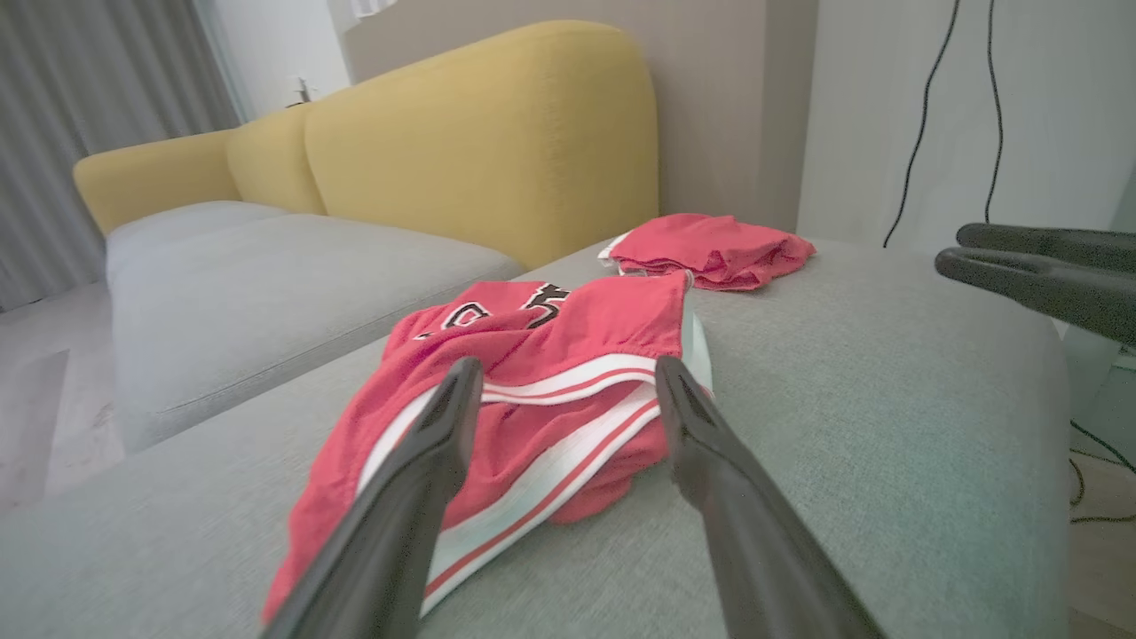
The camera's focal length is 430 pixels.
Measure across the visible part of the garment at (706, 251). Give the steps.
True span ~ 20.8 cm
Edge pixels: (606, 247), (808, 257)
Apparent span = sqrt((808 - 606)**2 + (257 - 247)**2) = 202 px
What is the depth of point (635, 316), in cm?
22.8
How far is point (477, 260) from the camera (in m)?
0.720
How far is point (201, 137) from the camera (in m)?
2.126
